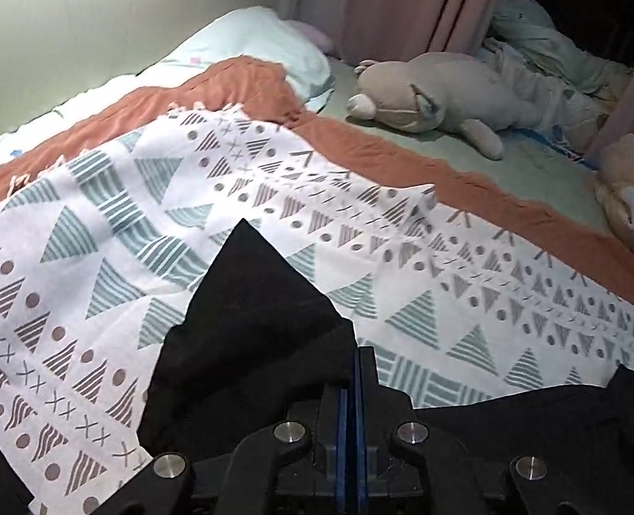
What's the depth of the spot at pixel (492, 32) in this frame? (Unit: centimeters) -> 112.0 centimetres
The orange sheet at (380, 147) — depth? (Unit: centimeters)
If it isn't there, say "unknown". -> 71.6 centimetres
How far away does the grey plush toy at (430, 98) sit from the point where this was shot? (Unit: centimeters)
If it isn't there, say "unknown". -> 75.9 centimetres
Locate any blanket and estimate the distance from the camera (centimeters). If it isn't there, say "unknown". -> (223, 209), 48.9 centimetres
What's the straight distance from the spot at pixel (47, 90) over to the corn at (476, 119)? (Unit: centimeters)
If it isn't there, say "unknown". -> unknown
